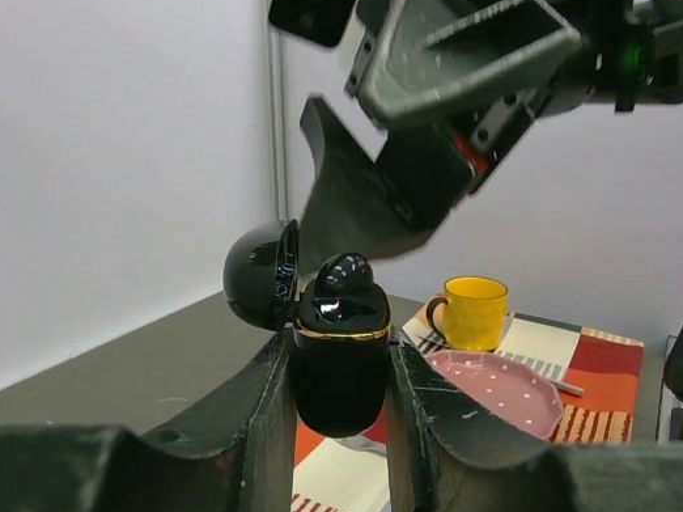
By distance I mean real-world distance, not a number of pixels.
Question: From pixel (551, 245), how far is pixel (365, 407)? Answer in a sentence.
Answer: The actual distance between pixel (551, 245) and pixel (365, 407) is close to 75.8 centimetres.

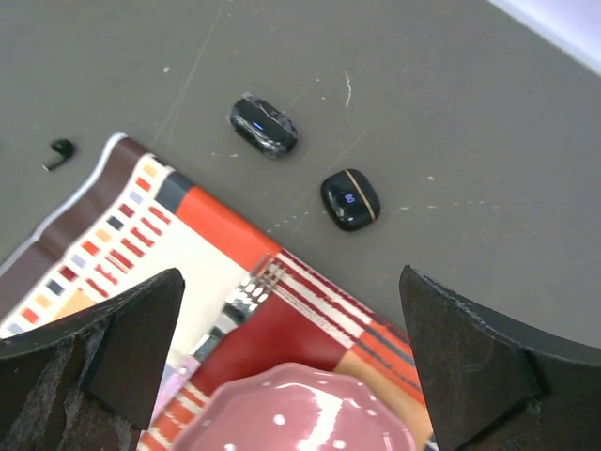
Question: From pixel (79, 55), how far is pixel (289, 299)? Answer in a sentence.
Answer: The actual distance between pixel (79, 55) and pixel (289, 299) is close to 30.9 centimetres.

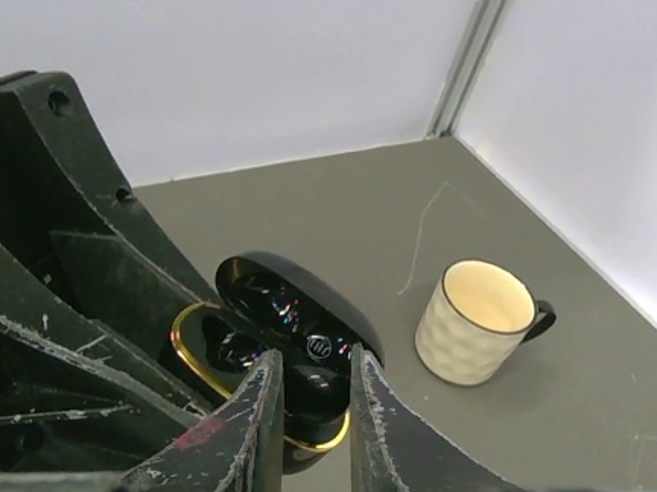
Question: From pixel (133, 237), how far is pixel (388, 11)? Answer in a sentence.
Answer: The actual distance between pixel (133, 237) and pixel (388, 11) is close to 64.5 centimetres.

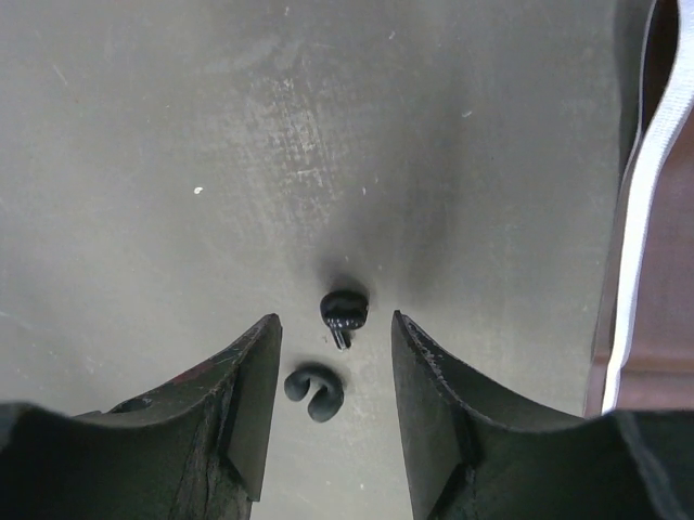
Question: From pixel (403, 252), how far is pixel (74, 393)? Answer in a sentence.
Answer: The actual distance between pixel (403, 252) and pixel (74, 393) is close to 25.6 centimetres.

